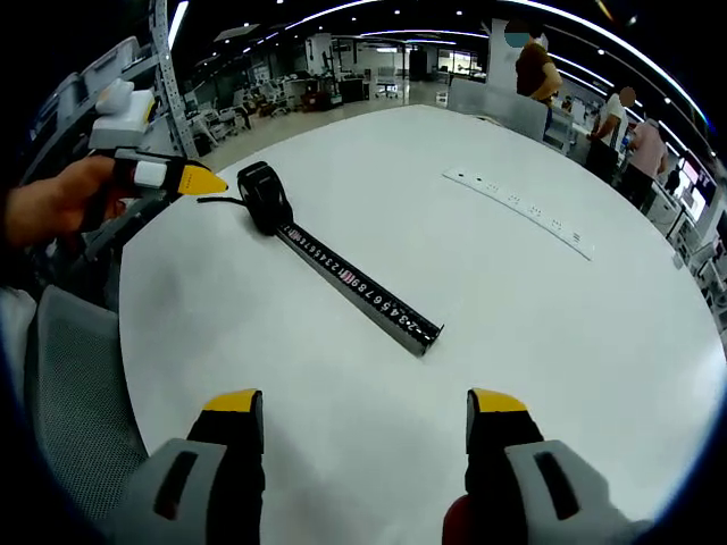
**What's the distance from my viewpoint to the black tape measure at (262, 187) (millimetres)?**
257

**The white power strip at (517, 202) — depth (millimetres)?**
336

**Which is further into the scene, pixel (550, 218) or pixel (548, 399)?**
pixel (550, 218)

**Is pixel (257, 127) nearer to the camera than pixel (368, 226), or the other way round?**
pixel (368, 226)

